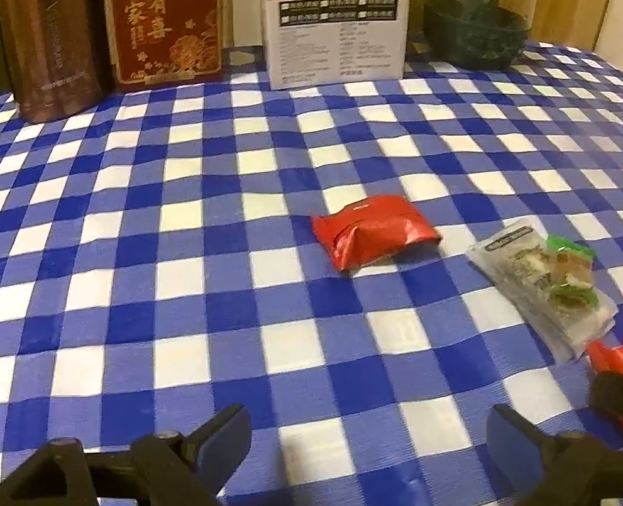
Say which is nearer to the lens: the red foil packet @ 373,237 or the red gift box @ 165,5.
Of the red foil packet @ 373,237 and the red gift box @ 165,5, the one in front from the camera's view is the red foil packet.
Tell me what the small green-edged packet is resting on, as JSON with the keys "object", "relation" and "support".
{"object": "small green-edged packet", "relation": "on", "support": "clear packet"}
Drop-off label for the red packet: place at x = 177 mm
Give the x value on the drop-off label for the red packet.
177 mm
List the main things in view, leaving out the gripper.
red packets, clear packet, small green-and-clear packet, white box, red box, brown container, dark green bowl, checked tablecloth
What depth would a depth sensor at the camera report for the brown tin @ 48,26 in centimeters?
Looking through the camera, the brown tin @ 48,26 is about 34.5 cm away.
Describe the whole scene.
A table is covered with a blue and white checked cloth, with a shiny red packet near the middle and clear and red packets to the right. Along the back stand a brown container, a red box with gold decoration, a white printed box and a dark green bowl. Two dark gripper fingers show at the bottom of the view.
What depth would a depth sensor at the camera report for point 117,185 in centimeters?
The estimated depth of point 117,185 from the camera is 32.1 cm.
